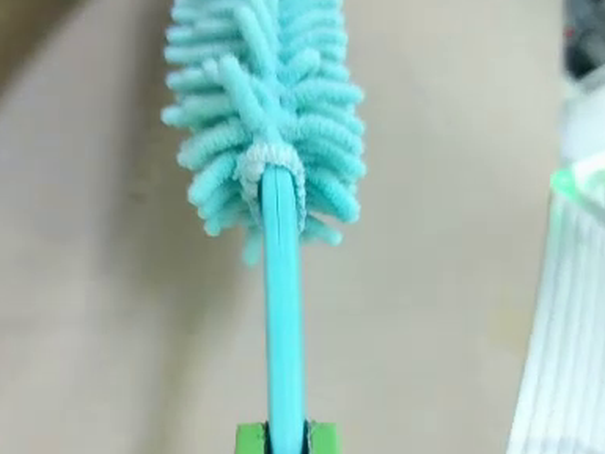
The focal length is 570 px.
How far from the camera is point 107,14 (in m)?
0.361

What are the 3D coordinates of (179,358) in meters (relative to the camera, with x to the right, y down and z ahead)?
(-0.067, 0.072, 0.302)

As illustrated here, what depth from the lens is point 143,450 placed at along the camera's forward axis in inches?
10.82

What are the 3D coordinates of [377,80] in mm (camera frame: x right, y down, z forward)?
(60, -117, 445)

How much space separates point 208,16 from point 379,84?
268mm

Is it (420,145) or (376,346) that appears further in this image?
(420,145)

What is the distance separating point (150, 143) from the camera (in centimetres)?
34.1

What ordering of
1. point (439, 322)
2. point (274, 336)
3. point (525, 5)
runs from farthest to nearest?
point (525, 5) > point (439, 322) > point (274, 336)

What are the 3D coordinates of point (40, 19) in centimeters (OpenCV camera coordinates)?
(-17.2, -14.4, 33.9)

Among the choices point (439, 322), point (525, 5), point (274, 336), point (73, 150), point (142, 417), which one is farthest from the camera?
point (525, 5)

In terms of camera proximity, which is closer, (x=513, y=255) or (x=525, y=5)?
(x=513, y=255)

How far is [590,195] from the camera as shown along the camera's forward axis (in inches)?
28.88

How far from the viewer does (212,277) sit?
328 millimetres

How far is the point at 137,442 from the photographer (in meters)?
0.275

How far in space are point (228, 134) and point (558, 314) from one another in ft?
1.973

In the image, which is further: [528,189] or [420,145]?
[528,189]

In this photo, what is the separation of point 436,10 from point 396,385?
0.360m

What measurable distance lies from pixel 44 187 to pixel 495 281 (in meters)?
0.326

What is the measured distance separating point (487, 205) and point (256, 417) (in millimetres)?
259

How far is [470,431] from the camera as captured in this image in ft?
1.208

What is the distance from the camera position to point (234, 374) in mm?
312

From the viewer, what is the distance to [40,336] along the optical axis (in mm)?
273

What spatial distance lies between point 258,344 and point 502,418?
19.5 centimetres
